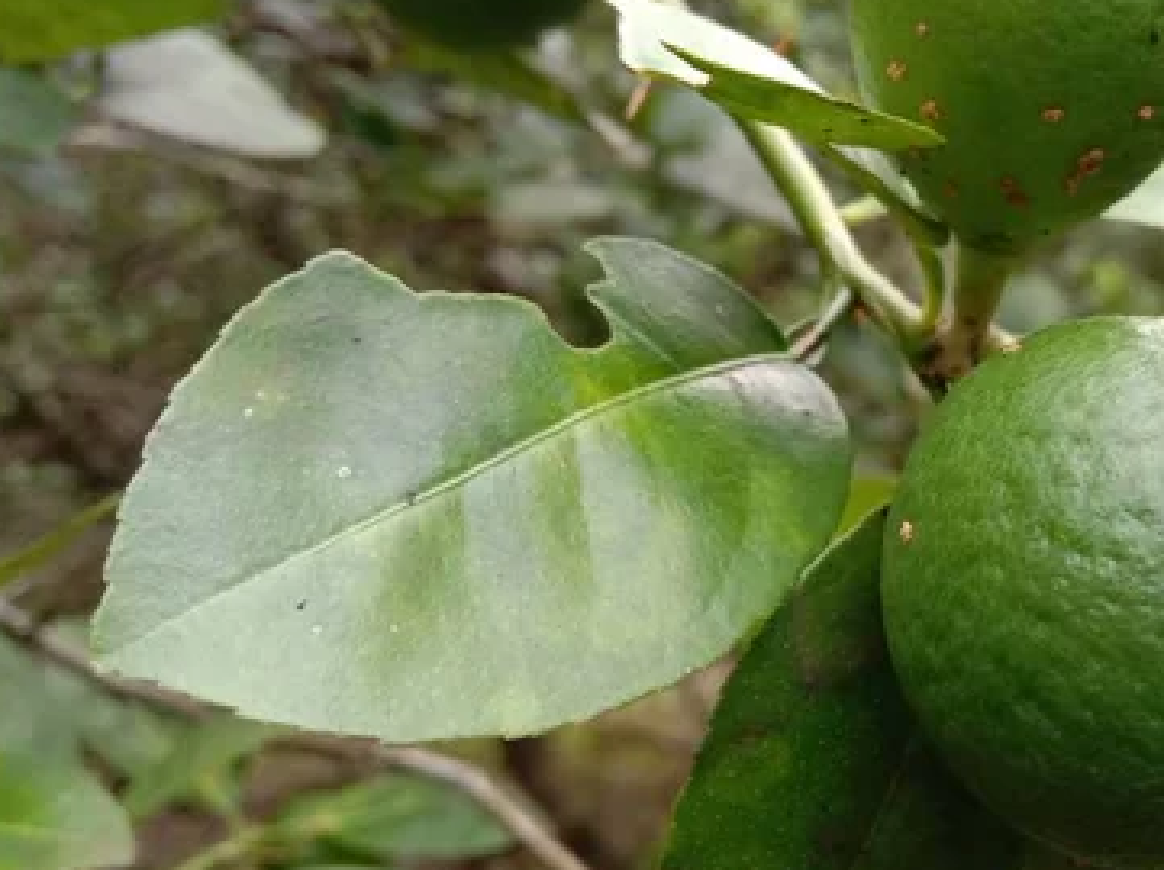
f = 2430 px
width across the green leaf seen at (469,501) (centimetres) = 4
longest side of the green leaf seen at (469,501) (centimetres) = 7
